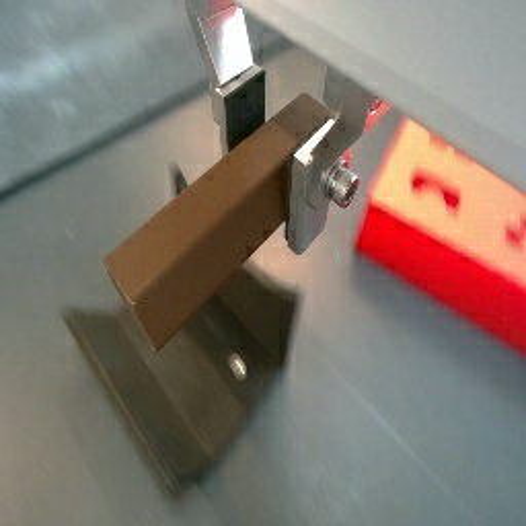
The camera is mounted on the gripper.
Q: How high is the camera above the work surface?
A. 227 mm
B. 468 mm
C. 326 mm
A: A.
